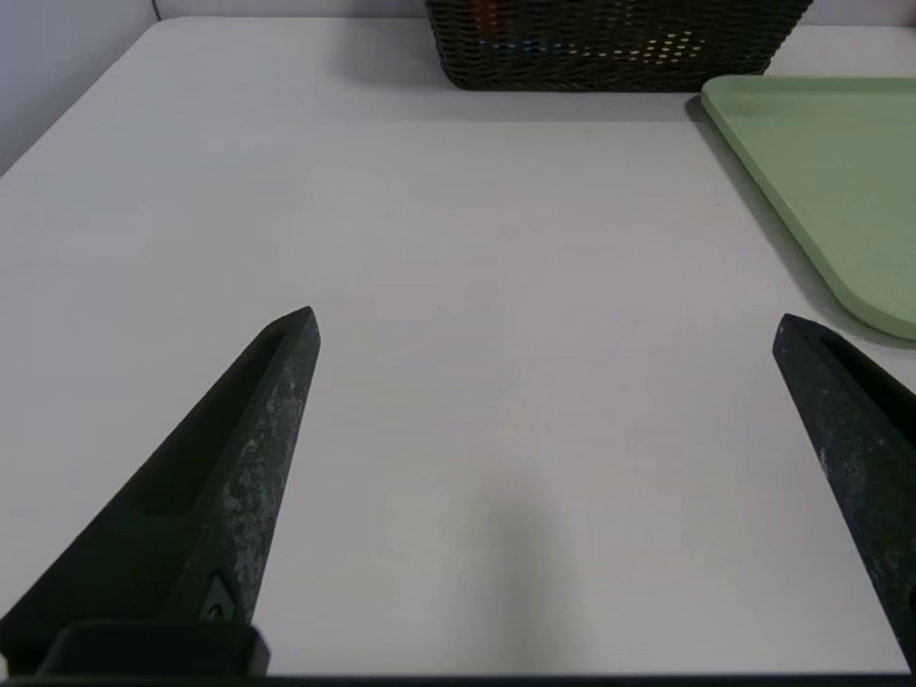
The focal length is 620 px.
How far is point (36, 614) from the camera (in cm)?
6.2
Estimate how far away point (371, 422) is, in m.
0.226
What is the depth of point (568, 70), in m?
0.428
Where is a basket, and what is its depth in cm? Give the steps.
Pixel: (517, 44)
Endpoints: (438, 46), (779, 46)
Size in the image = 779 - 438 = 341 px
Actual size ≈ 23.6 cm
Distance from the camera = focal length * actual size / size in the image = 620 * 23.6 / 341 = 42.9 cm
